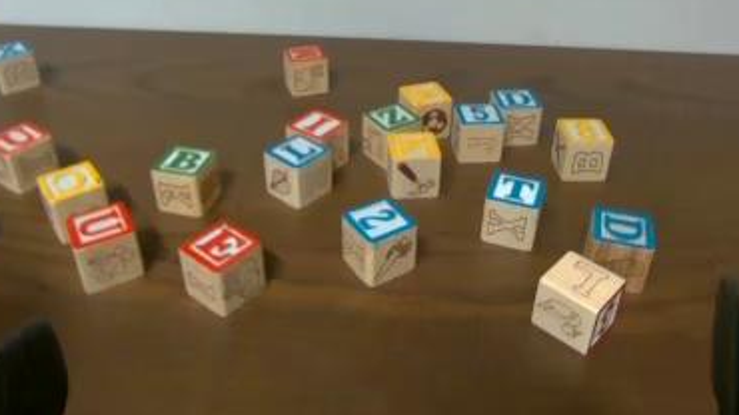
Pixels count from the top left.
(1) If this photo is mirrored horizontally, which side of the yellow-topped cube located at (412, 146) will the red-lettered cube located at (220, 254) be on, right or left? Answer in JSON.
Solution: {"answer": "right"}
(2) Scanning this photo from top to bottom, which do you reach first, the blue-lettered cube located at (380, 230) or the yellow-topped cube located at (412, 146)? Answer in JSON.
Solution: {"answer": "the yellow-topped cube"}
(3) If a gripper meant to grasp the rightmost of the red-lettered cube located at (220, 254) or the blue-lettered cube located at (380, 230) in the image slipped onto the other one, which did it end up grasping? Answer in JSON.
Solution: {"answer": "the red-lettered cube"}
